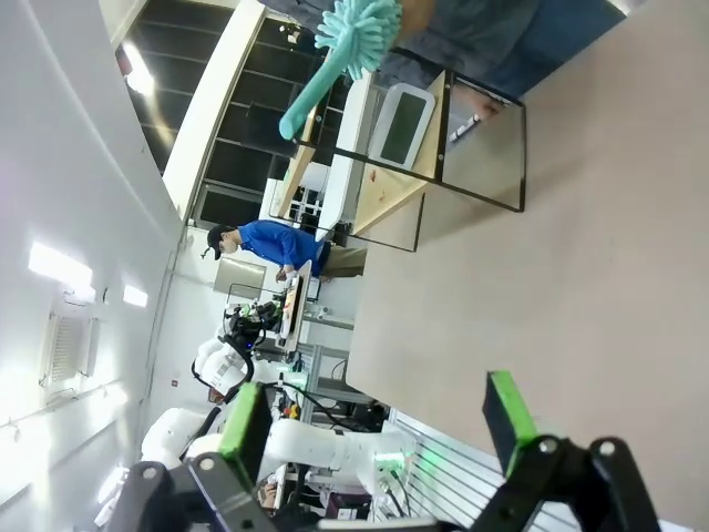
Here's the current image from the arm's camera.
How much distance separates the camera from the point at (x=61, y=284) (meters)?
2.369 meters
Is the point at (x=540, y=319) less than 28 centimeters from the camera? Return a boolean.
false
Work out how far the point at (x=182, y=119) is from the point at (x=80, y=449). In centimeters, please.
537.6 centimeters
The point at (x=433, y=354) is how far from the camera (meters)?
0.756 meters
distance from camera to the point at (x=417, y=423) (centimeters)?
102.1 centimeters
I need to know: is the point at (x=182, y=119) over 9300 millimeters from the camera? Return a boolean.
false
